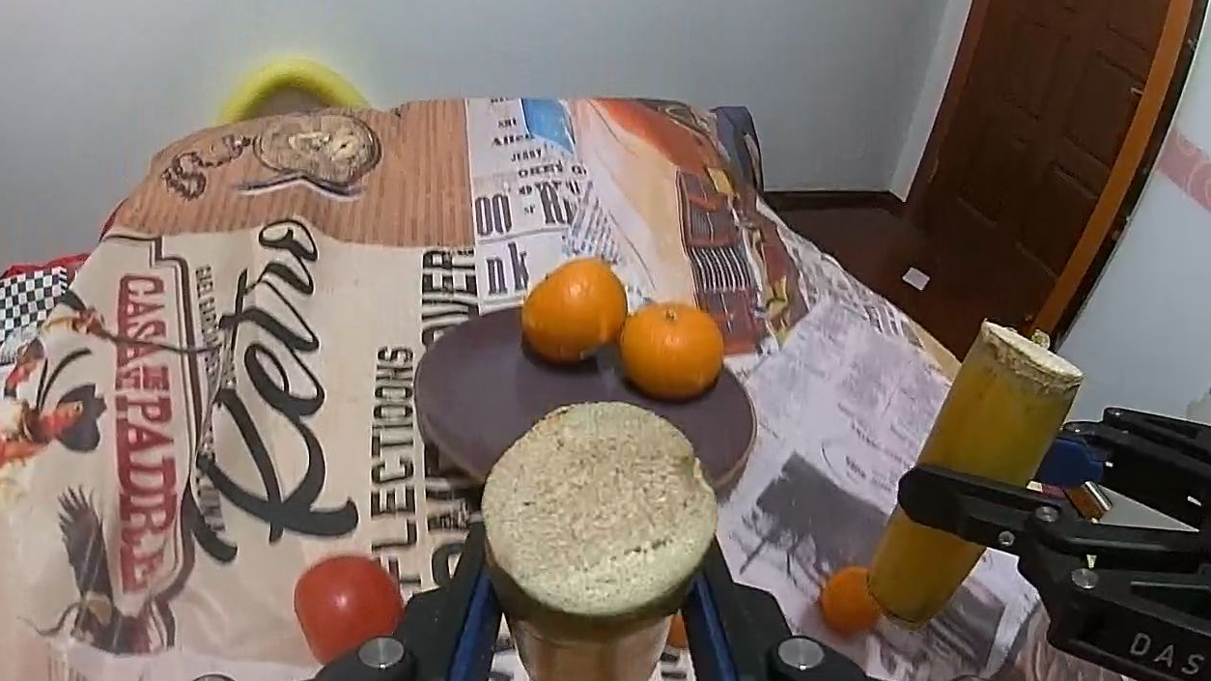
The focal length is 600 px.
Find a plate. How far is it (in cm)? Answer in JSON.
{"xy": [488, 395], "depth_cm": 33.8}
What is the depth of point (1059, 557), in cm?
10.5
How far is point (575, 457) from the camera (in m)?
0.10
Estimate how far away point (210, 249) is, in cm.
38.1
